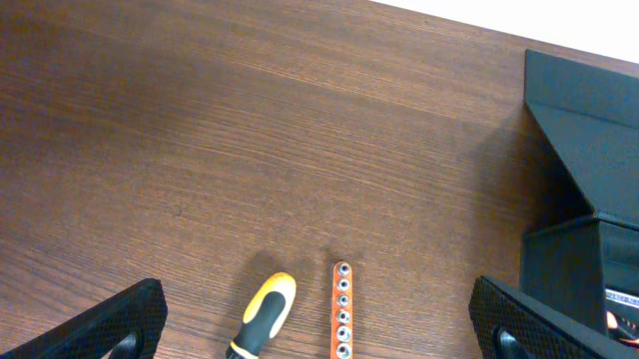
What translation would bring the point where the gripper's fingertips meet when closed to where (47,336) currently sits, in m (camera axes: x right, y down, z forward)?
(-0.051, -0.004, -0.034)

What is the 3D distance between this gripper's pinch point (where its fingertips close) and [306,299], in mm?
196

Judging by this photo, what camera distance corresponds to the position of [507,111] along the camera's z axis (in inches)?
14.64

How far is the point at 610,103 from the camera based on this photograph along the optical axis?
389 mm

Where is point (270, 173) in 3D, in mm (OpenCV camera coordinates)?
(-50, -7, 318)

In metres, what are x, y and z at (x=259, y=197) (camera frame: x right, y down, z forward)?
(-0.059, 0.017, 0.308)

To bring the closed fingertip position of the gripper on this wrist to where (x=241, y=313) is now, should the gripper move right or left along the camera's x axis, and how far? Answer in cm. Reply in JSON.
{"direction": "left", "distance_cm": 6.6}

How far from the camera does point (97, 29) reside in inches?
14.31

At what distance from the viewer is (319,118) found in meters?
0.346

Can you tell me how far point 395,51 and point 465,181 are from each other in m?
0.177

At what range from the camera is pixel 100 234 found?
0.928ft

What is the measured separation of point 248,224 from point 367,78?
21.2 cm

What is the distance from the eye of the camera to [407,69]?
1.250 feet

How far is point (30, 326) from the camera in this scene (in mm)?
253

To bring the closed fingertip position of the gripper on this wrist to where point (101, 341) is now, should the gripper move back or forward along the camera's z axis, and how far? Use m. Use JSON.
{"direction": "back", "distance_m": 0.027}

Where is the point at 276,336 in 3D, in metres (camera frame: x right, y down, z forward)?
(-0.037, 0.129, 0.266)

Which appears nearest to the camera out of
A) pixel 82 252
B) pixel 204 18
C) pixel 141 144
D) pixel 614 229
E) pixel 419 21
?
pixel 614 229

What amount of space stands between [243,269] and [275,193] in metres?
0.075

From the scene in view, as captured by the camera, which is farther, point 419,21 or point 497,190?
point 419,21

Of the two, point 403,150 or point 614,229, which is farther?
point 403,150

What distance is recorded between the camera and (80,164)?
11.99 inches

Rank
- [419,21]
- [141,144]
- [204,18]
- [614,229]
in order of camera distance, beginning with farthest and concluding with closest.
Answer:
1. [419,21]
2. [204,18]
3. [141,144]
4. [614,229]

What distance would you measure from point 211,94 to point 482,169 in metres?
0.299

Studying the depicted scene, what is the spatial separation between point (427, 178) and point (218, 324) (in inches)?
9.36

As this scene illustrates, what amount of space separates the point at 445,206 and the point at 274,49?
25.7cm

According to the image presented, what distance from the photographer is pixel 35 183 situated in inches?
11.56

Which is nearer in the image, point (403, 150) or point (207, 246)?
point (207, 246)
